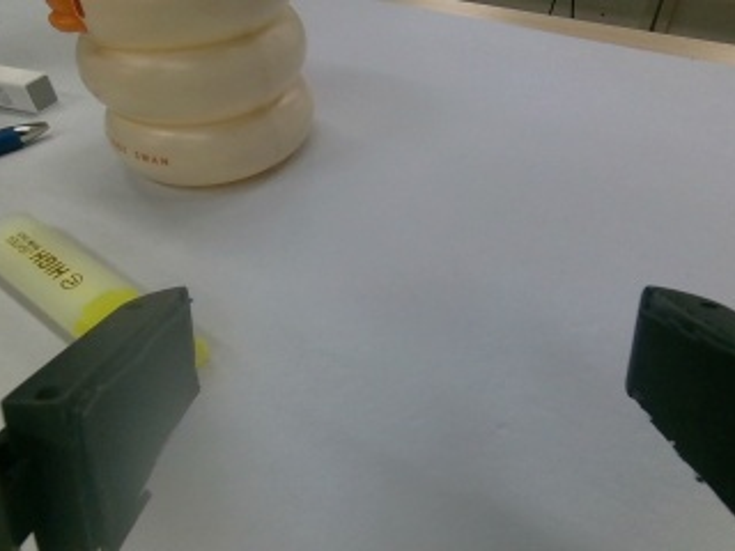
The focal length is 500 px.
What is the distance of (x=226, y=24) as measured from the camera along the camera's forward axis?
18.9cm

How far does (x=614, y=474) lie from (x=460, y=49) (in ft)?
0.98

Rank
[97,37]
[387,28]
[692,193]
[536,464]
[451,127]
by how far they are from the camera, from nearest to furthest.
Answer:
1. [536,464]
2. [97,37]
3. [692,193]
4. [451,127]
5. [387,28]

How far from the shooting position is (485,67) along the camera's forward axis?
322 mm

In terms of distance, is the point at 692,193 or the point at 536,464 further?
the point at 692,193

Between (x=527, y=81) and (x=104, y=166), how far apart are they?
0.25 meters

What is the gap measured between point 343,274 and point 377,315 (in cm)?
2.5

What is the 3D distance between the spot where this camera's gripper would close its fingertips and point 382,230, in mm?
102

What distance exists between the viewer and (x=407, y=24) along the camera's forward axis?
15.11 inches

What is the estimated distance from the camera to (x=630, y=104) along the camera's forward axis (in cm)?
28.2

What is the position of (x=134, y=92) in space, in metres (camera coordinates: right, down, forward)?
(-0.093, -0.073, 0.198)

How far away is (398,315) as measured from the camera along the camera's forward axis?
0.18 m

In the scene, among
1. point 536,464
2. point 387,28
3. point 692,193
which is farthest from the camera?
point 387,28

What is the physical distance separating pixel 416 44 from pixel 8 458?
357 mm

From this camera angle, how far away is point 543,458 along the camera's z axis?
0.455 feet

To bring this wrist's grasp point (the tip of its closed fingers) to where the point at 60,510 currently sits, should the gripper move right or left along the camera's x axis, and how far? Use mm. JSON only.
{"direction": "left", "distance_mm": 47}

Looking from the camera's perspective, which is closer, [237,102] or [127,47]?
[127,47]

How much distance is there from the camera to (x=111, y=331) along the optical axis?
0.08 m

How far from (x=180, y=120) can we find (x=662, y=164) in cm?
22.2

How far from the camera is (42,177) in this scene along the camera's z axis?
24.8 centimetres

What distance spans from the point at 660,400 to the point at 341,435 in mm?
87

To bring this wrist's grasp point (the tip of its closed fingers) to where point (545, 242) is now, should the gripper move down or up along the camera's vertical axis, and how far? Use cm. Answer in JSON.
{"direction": "up", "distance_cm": 2.0}

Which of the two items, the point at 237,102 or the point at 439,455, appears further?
the point at 237,102

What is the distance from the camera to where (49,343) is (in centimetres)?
17.3

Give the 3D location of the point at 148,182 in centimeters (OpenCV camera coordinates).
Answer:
(-10.7, -4.5, 24.2)

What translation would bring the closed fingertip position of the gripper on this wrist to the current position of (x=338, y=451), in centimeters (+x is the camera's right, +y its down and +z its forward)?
(-1.7, 4.4, 3.0)

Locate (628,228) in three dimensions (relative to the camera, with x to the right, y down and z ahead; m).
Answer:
(0.108, -0.020, 0.207)
